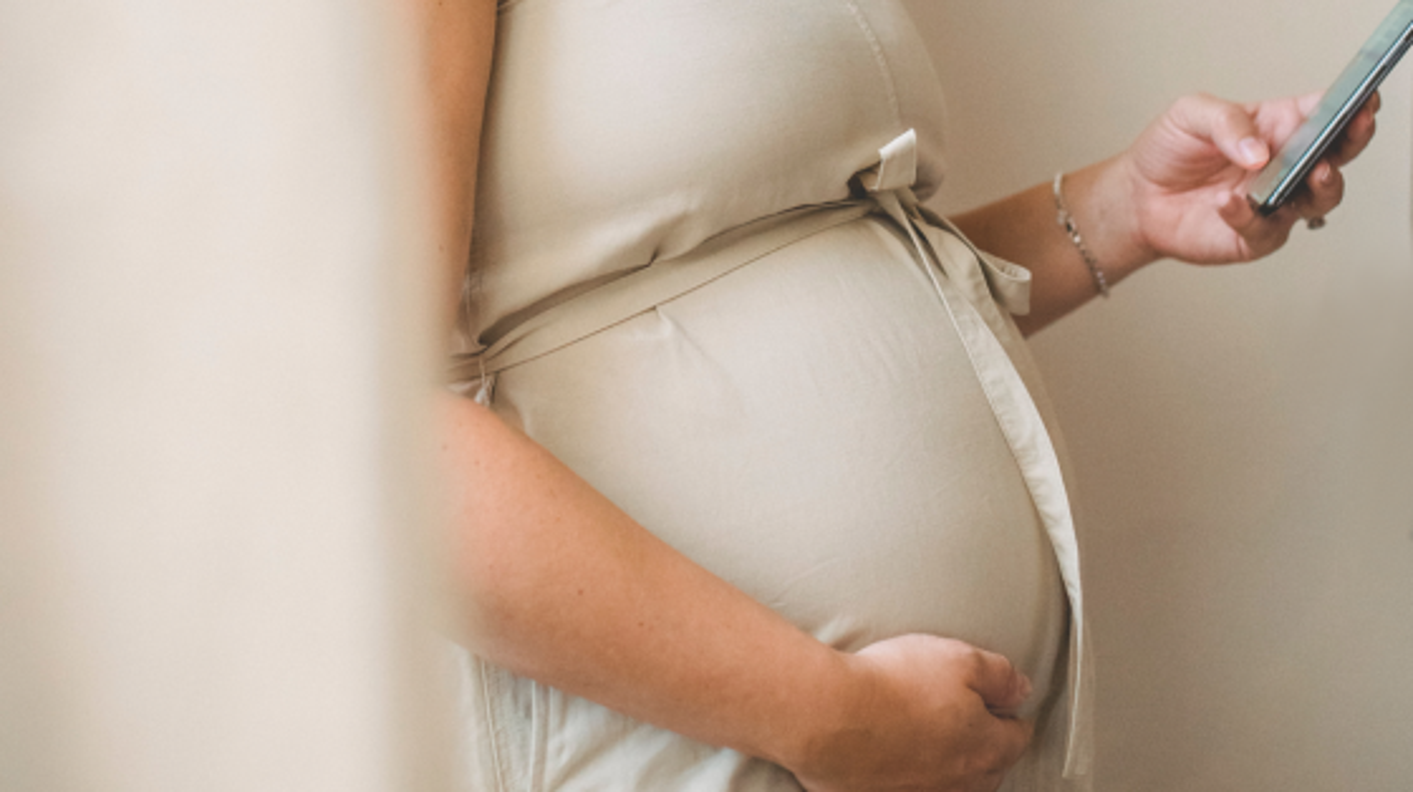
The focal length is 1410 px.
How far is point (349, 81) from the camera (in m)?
0.208
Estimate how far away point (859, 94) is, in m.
0.530
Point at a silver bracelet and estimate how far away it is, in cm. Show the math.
Pixel: (1076, 235)
Endpoints: (1055, 175), (1106, 296)
Span in the image = sqrt((1106 - 1055)**2 + (296 - 175)**2) = 131 px
Physical span ~ 6.7 cm
Depth = focal length * physical span / span in the image = 1410 * 6.7 / 131 = 72.1 cm
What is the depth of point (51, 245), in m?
0.203
